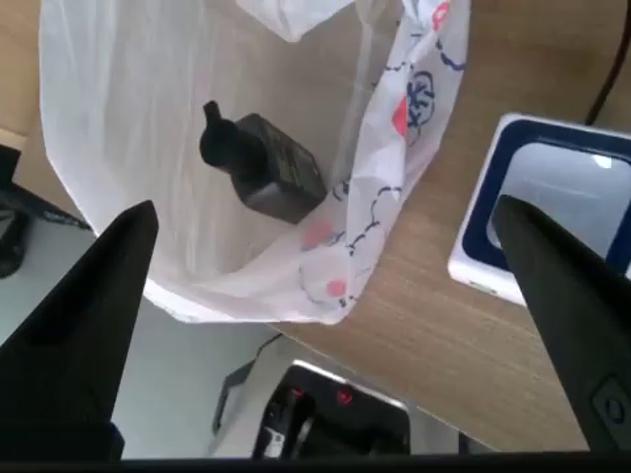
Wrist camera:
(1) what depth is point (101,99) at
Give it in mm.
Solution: 255
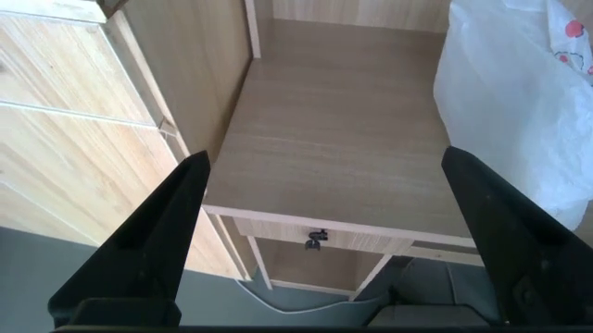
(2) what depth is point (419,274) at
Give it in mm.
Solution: 1043
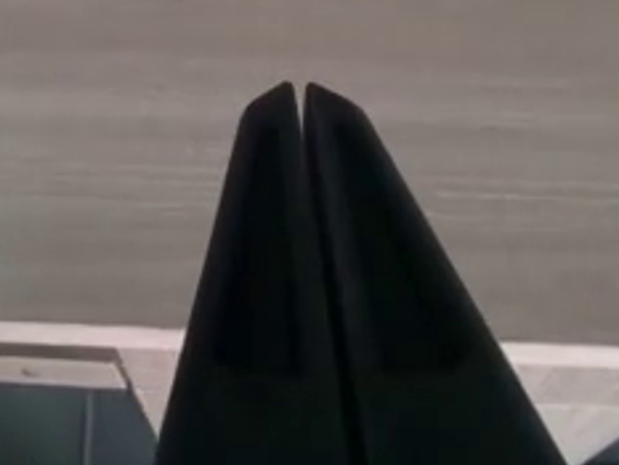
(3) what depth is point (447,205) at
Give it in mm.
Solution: 442
